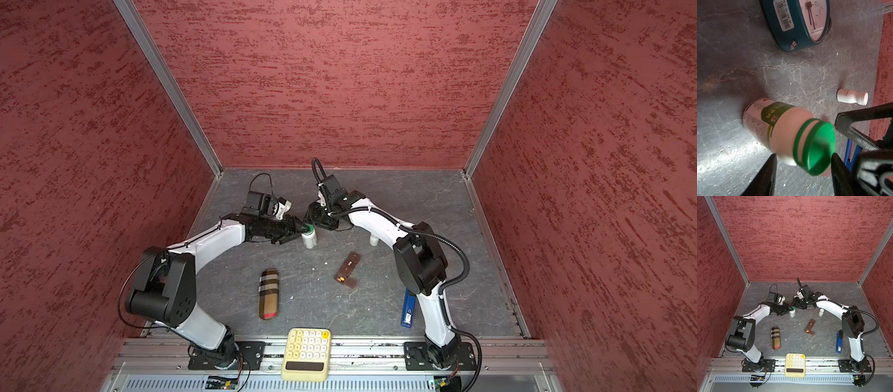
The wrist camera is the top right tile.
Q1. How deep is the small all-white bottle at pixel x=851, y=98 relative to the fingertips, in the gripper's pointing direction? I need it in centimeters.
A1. Roughly 19.6 cm

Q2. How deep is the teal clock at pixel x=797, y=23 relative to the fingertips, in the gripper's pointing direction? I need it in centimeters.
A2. Roughly 8.3 cm

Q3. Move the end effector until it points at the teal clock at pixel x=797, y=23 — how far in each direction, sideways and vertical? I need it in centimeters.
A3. Left by 0.5 cm / up by 9.9 cm

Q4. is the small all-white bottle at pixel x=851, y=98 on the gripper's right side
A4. Yep

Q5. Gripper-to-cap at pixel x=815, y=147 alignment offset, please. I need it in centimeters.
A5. Right by 0.9 cm / up by 1.9 cm

